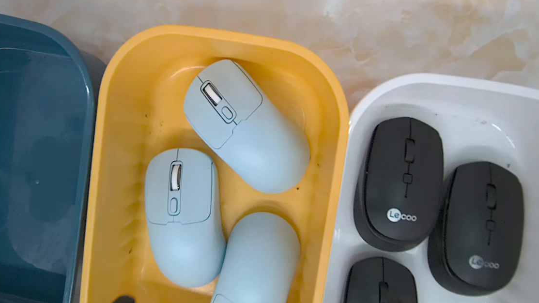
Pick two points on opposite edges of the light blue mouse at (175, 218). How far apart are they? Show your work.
Real size ≈ 5.5 cm
Edges: (148, 222), (220, 213)
Size in pixels = sqrt((220 - 148)^2 + (222 - 213)^2) = 73 px
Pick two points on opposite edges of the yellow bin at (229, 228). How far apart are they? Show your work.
Real size ≈ 16.2 cm
Edges: (89, 207), (330, 244)
Size in pixels = sqrt((330 - 89)^2 + (244 - 207)^2) = 244 px
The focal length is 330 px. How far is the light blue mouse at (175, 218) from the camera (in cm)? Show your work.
Distance = focal length * real size / size in pixels = 330 * 5.5 / 73 = 24.9 cm
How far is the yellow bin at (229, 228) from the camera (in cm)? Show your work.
Distance = focal length * real size / size in pixels = 330 * 16.2 / 244 = 21.9 cm
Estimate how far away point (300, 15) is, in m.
0.264
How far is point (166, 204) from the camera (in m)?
0.245
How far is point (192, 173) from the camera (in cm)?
25.0
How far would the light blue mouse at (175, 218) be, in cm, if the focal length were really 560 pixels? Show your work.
Distance = focal length * real size / size in pixels = 560 * 5.5 / 73 = 42.2 cm
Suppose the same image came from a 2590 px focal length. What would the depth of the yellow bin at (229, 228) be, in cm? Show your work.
Distance = focal length * real size / size in pixels = 2590 * 16.2 / 244 = 172.0 cm
